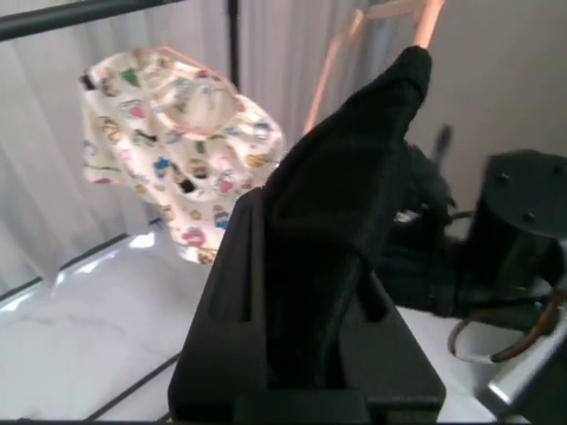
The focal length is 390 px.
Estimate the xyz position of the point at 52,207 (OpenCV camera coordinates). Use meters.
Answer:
(-0.862, -0.020, 1.358)

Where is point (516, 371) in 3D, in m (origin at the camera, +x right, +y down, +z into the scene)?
(0.649, 0.445, 1.127)

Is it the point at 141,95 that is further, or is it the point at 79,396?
the point at 79,396

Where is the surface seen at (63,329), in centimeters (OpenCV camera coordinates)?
(-79.2, 42.4, 130.7)

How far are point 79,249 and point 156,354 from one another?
1.880 feet

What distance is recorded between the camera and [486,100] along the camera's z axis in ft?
4.76

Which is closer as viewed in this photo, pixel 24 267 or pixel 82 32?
pixel 82 32

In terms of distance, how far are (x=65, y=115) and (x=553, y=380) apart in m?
1.37

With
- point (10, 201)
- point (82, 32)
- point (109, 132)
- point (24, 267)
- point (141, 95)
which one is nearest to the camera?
point (141, 95)

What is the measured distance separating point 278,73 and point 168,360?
1223 millimetres

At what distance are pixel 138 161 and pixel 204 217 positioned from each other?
184 millimetres

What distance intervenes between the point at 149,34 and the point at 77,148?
1.514 ft

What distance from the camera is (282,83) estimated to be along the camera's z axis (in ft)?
5.62

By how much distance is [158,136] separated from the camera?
0.67 m

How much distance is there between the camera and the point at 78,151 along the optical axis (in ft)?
4.25

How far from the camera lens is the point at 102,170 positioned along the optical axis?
2.622 ft

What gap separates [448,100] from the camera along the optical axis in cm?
154.6

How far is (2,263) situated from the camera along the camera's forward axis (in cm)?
132.2

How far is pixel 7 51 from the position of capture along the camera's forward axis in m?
0.97

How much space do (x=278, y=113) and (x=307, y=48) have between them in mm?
307

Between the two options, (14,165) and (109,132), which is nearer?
(109,132)

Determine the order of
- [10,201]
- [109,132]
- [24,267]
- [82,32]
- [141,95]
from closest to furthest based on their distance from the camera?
[141,95] < [109,132] < [82,32] < [10,201] < [24,267]

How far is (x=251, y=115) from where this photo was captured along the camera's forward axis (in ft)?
2.00
